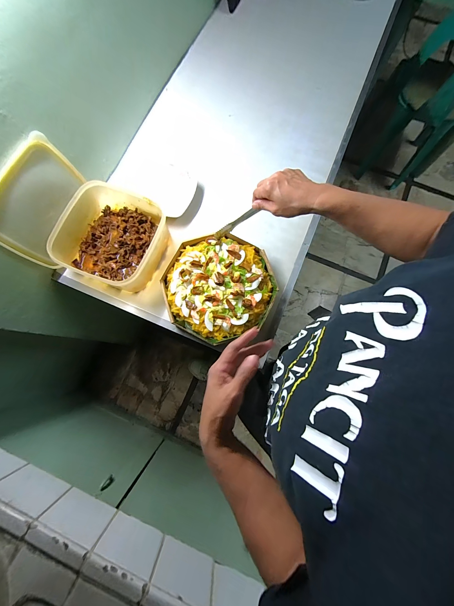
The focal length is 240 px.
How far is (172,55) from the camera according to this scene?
73.3 centimetres

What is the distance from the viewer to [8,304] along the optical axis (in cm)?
51.7

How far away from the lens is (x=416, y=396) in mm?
160

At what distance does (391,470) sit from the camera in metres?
0.148

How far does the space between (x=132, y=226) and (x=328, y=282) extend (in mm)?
1114

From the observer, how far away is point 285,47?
94.2 cm

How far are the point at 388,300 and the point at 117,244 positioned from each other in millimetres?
579

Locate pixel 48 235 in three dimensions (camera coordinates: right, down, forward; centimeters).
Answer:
(-38.7, -14.6, 52.0)

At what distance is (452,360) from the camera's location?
0.512ft

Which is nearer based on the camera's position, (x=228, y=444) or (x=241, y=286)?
(x=228, y=444)

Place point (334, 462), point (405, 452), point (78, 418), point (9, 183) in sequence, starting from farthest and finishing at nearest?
point (78, 418)
point (9, 183)
point (334, 462)
point (405, 452)

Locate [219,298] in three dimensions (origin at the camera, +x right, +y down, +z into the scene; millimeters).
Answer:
(-17, -11, 532)

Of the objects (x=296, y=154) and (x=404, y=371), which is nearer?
(x=404, y=371)

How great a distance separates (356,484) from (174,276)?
1.575 feet

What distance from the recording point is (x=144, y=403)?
3.948 ft

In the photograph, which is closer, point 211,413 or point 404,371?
point 404,371

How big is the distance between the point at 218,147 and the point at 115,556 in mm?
976

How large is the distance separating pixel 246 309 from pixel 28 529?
1.768 ft

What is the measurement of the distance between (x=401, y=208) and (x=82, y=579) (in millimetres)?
770

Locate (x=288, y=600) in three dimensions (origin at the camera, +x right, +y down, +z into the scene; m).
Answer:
(0.056, 0.268, 0.216)

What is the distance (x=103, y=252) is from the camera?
1.963ft

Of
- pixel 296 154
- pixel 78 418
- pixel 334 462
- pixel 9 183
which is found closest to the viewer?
pixel 334 462

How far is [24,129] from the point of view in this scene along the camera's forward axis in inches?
16.69
